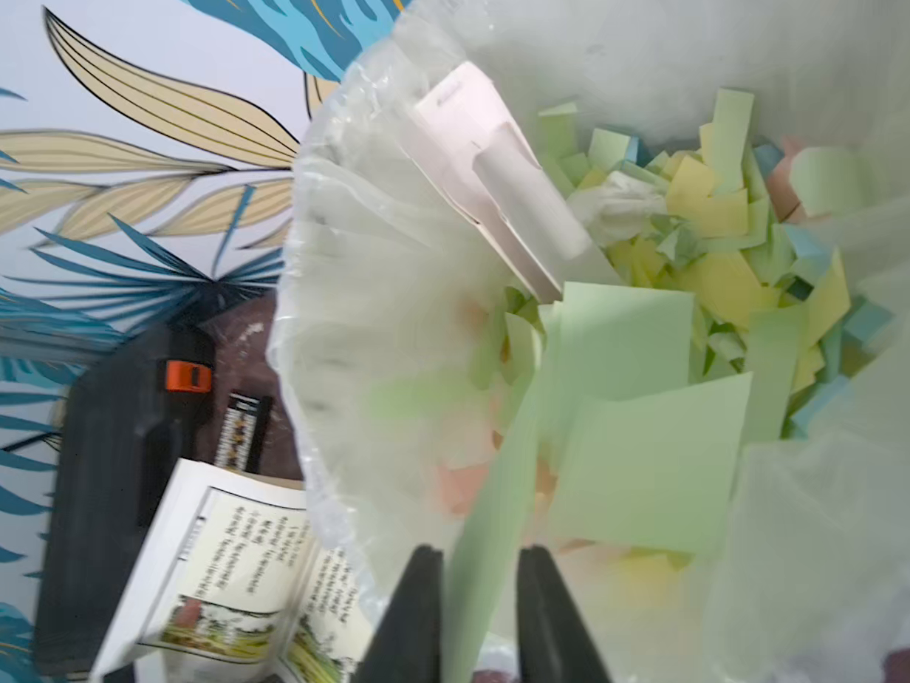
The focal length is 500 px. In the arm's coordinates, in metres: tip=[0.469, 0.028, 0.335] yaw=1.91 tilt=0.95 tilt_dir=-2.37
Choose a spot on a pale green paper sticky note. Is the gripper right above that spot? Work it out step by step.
Pale green paper sticky note: pixel (624, 329)
Spot straight below the gripper: (609, 538)
Offset right in the picture ≈ 0.006 m
Offset up in the picture ≈ 0.070 m
Picture right, in the arm's axes = (cos(yaw), sin(yaw)) = (cos(1.91), sin(1.91)) = (-0.333, 0.943)
Picture up, in the arm's axes = (-sin(yaw), cos(yaw)) = (-0.943, -0.333)
Move = offset right · picture right + offset up · picture up = 0.006 · (-0.333, 0.943) + 0.070 · (-0.943, -0.333) = (-0.068, -0.018) m
New position = tip + move = (0.469, 0.028) + (-0.068, -0.018) = (0.401, 0.010) m
Length of the move = √((-0.068)² + (-0.018)²) = 0.070 m
Lined up (within 0.02 m)? 0.070 ≥ 0.02, so no
